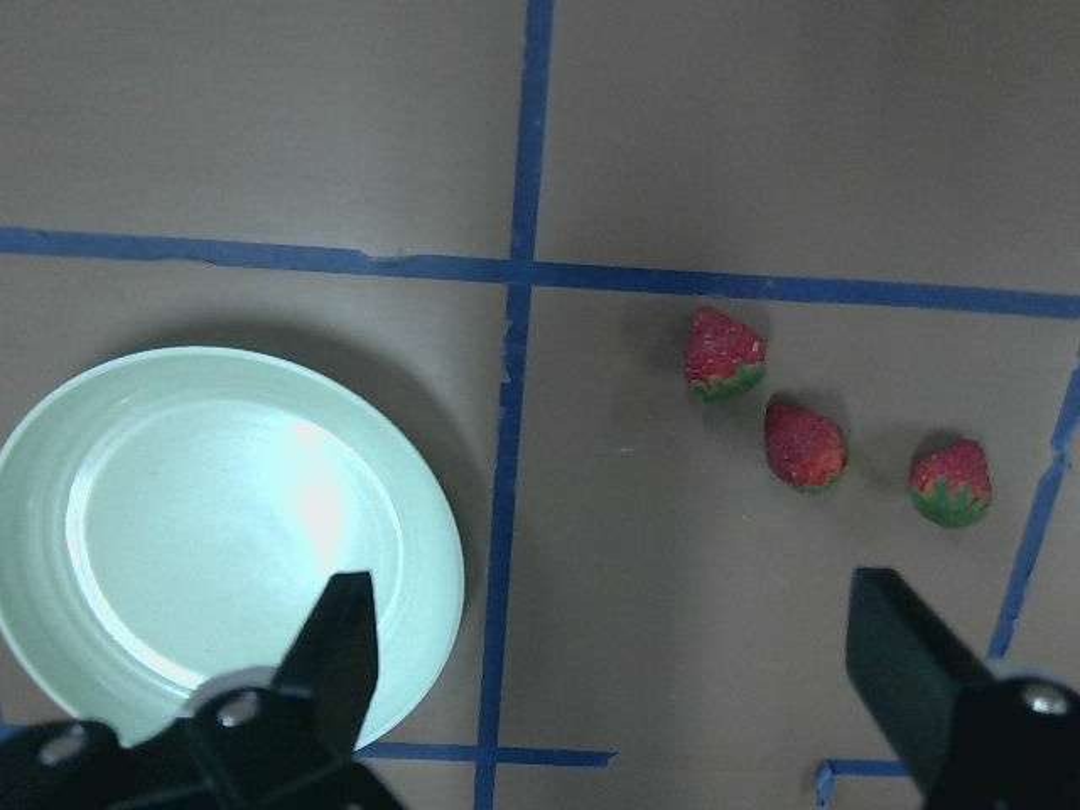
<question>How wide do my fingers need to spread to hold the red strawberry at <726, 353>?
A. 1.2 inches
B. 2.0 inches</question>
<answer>A. 1.2 inches</answer>
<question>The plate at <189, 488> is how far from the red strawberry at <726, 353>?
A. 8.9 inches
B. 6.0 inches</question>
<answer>A. 8.9 inches</answer>
